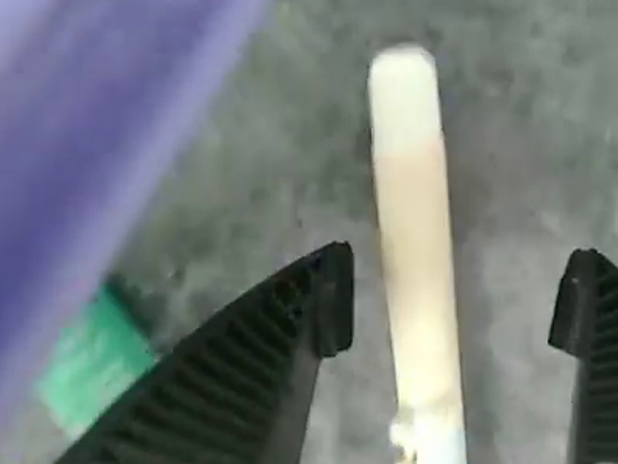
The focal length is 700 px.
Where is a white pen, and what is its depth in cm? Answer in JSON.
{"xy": [414, 232], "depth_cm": 12.4}
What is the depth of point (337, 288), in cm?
11.5
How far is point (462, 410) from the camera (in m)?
0.14
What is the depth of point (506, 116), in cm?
12.4
